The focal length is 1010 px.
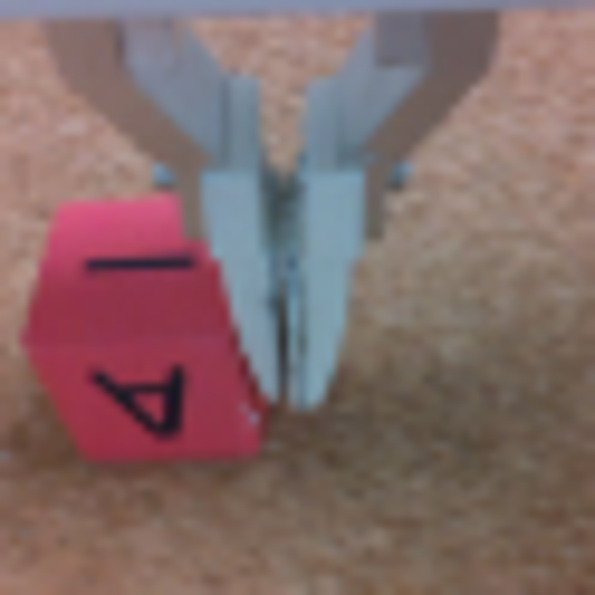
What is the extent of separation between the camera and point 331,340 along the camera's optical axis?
0.231 metres

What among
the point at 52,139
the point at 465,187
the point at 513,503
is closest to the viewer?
the point at 513,503

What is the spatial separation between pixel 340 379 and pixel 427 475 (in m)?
0.027

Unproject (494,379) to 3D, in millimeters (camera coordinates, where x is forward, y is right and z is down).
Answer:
(198, 39, 16)

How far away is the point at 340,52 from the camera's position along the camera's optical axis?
273 millimetres

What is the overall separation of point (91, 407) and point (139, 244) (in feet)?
0.097

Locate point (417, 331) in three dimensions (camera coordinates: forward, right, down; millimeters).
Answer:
(207, 25, 7)

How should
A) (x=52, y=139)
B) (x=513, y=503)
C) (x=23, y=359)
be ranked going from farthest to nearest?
(x=52, y=139) → (x=23, y=359) → (x=513, y=503)

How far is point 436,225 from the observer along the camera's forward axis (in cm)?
22.7

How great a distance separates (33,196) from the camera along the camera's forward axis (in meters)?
0.243

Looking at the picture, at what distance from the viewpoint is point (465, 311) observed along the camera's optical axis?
21.0 centimetres

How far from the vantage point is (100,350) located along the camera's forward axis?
0.525ft

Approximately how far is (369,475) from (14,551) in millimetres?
65

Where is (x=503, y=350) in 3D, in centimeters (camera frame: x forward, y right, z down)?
(20.2, 4.2, 1.1)

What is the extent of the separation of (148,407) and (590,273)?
0.327ft

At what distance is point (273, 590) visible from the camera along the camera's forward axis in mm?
172

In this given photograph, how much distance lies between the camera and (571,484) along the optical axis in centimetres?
18.1

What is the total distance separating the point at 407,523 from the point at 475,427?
24 millimetres

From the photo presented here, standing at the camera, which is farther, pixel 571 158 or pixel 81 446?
pixel 571 158

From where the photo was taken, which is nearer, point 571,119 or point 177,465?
point 177,465

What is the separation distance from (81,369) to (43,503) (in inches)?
1.45

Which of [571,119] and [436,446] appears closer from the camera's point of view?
[436,446]

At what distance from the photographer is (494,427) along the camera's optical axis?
0.625ft
